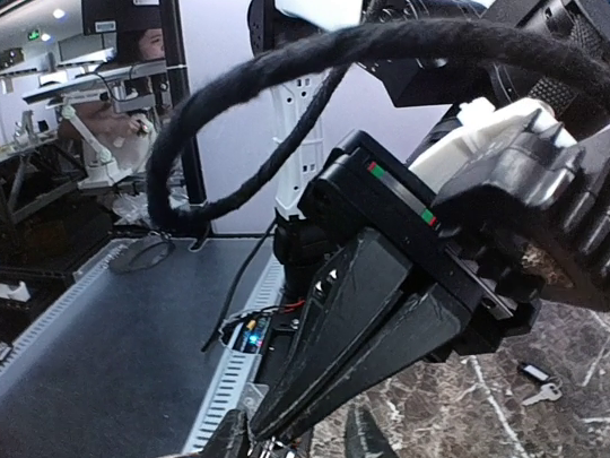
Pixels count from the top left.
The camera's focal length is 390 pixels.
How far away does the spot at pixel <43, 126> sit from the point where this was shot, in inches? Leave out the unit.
121.5
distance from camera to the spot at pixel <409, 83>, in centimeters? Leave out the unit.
18.5
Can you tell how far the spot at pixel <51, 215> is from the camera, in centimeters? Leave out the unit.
306.9
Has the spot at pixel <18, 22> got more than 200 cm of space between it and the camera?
Yes
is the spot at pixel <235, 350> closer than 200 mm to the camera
No
